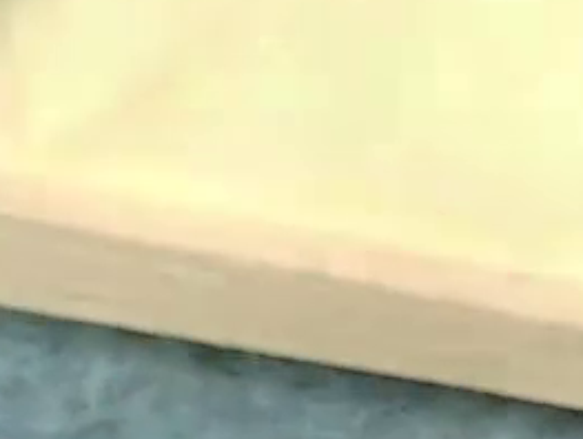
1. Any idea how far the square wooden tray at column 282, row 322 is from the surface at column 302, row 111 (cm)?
Roughly 1.9 cm.
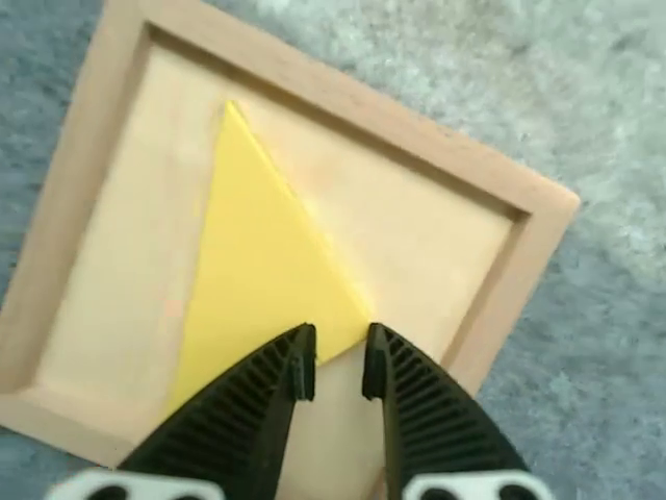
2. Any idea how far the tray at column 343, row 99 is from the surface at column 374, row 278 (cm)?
Roughly 4.5 cm.
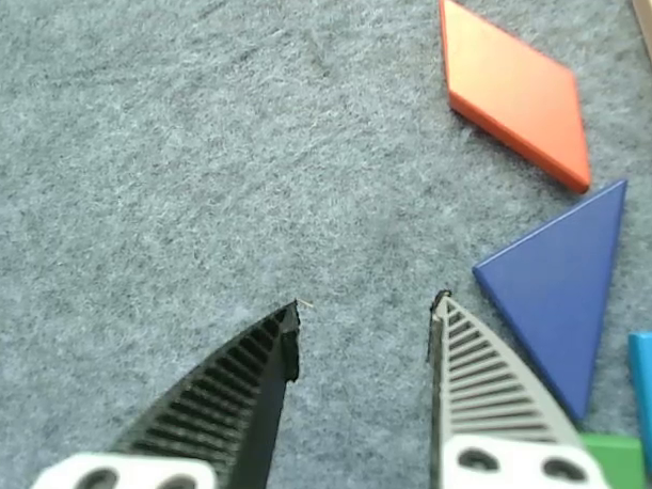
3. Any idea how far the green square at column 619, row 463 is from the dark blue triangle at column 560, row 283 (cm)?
Roughly 4.5 cm.
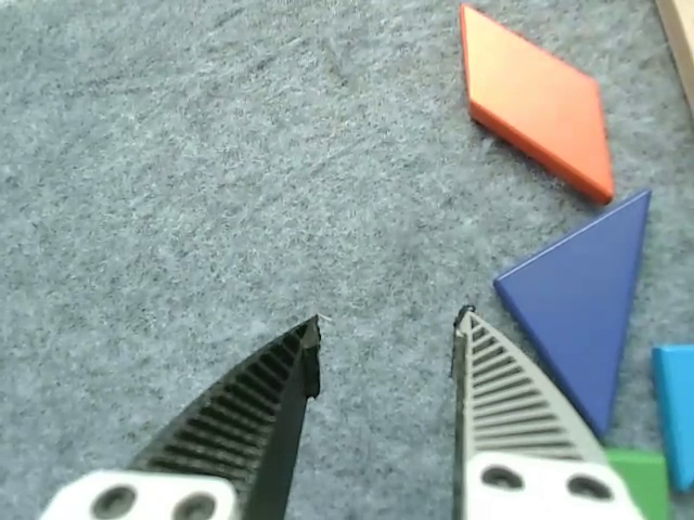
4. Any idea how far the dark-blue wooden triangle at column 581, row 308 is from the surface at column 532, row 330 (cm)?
Roughly 1.3 cm.
